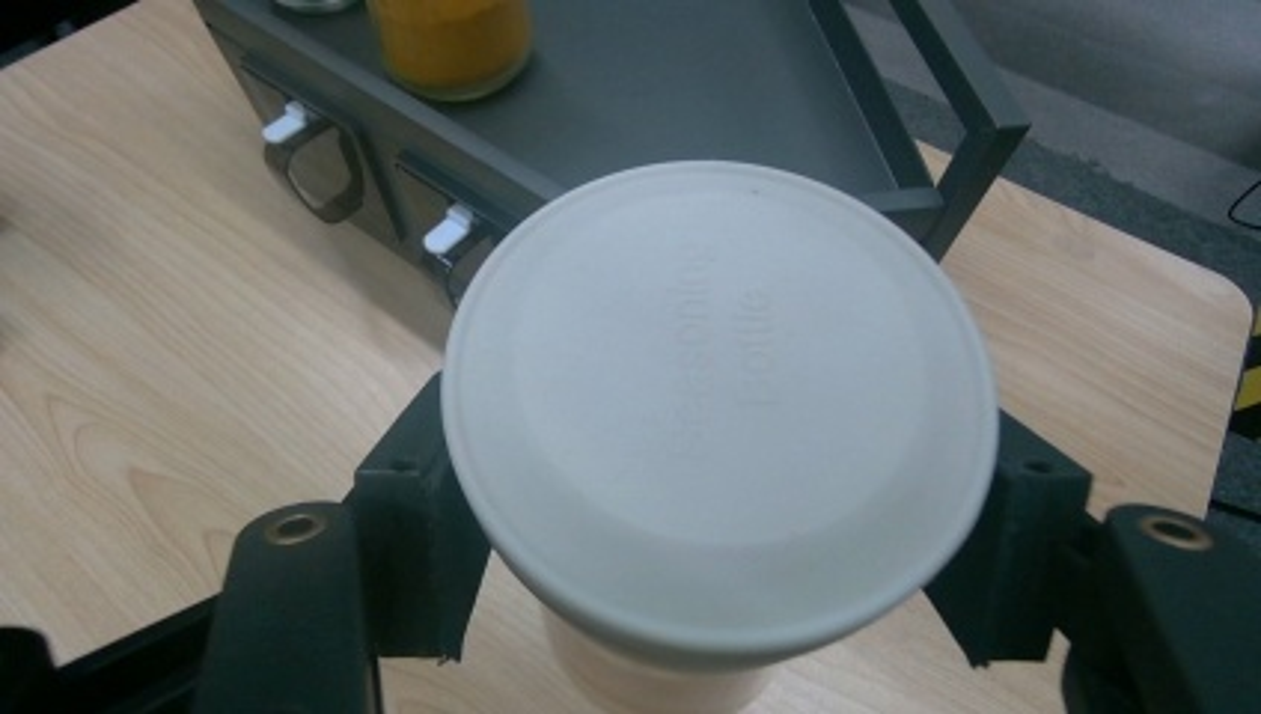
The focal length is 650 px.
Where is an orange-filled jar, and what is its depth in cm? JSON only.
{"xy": [453, 40], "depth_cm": 23.7}
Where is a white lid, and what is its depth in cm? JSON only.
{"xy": [786, 379], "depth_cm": 6.7}
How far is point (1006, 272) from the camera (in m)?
0.378
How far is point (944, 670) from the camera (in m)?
0.266
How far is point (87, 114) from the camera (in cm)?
42.3
